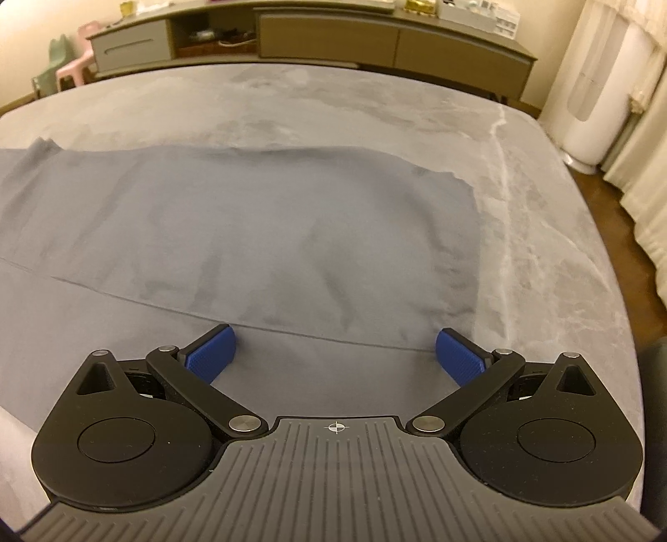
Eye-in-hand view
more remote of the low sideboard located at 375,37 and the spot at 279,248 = low sideboard located at 375,37
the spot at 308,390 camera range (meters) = 0.13
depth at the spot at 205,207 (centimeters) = 19
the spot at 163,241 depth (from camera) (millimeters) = 177
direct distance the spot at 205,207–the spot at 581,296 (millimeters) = 284
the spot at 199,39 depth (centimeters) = 101
